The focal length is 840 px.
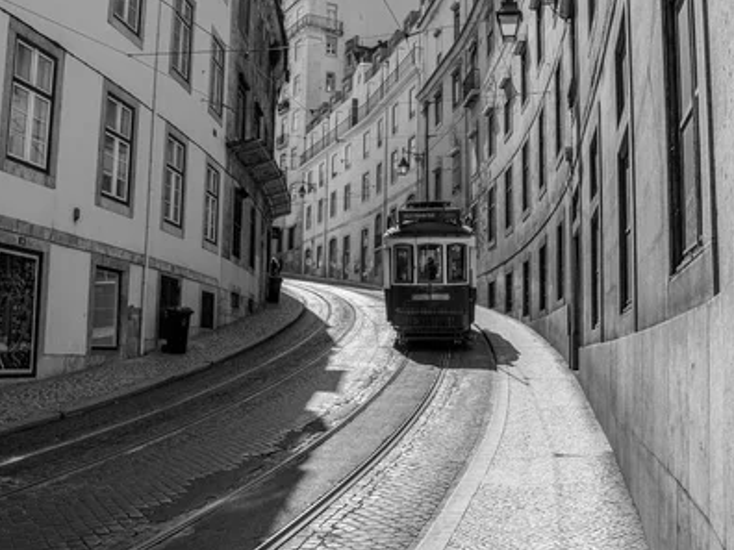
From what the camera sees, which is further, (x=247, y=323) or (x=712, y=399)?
(x=247, y=323)

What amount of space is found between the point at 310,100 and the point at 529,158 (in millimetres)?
42790

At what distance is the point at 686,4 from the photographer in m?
5.12

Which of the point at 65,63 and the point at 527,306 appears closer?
the point at 65,63

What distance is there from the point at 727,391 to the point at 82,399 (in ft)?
34.6

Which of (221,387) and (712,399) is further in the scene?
(221,387)

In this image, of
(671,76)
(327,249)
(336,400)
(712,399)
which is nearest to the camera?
(712,399)

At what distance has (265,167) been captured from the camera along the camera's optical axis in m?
26.6

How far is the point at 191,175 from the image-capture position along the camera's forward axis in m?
20.4

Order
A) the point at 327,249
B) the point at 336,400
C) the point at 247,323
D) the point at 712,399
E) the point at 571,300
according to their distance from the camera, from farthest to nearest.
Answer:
the point at 327,249 > the point at 247,323 > the point at 571,300 > the point at 336,400 > the point at 712,399

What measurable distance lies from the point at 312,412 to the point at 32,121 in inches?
261

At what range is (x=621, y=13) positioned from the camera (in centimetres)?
826

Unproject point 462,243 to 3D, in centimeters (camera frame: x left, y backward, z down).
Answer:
(-239, -2094, -79)

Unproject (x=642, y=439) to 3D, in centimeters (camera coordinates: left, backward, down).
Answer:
(-193, -591, 115)

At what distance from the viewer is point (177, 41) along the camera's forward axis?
19433 mm

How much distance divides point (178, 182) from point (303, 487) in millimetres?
13354

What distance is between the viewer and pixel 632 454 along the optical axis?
6.63 m

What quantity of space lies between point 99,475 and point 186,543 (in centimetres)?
218

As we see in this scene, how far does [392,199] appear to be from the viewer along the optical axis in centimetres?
4698

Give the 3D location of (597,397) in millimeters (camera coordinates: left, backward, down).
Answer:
(-2881, -10514, 1524)

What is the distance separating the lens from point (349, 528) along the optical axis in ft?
21.4

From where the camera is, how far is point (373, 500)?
7361 millimetres

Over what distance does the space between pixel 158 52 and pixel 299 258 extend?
1851 inches
